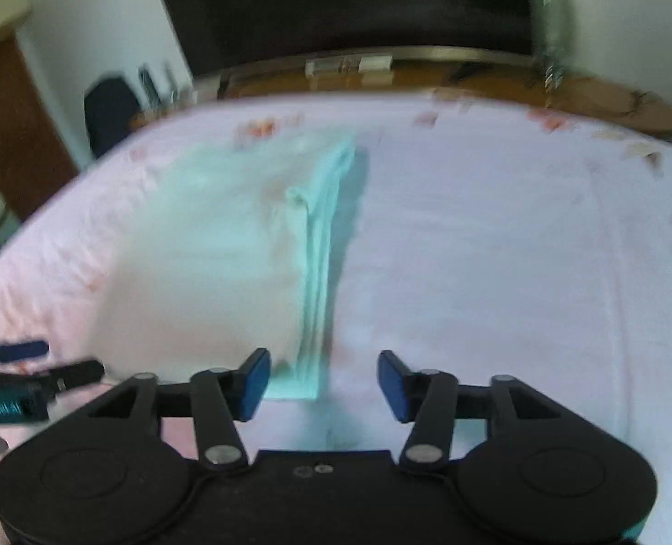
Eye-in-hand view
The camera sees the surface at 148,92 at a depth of 1345 mm.
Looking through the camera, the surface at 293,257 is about 220 mm away.
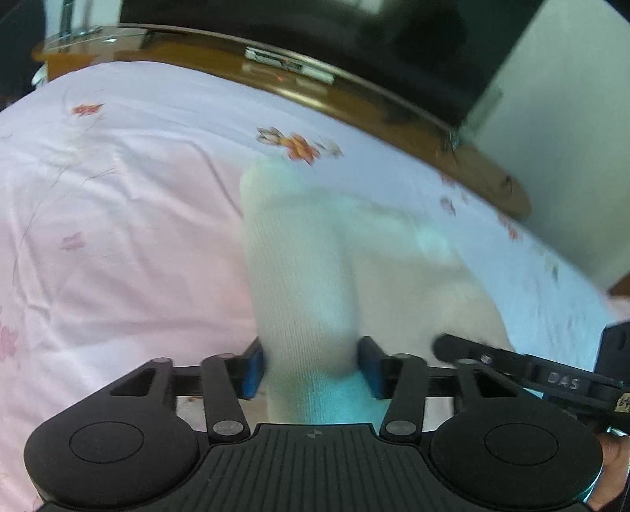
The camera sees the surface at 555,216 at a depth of 1074 mm.
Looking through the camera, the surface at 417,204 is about 324 mm away.
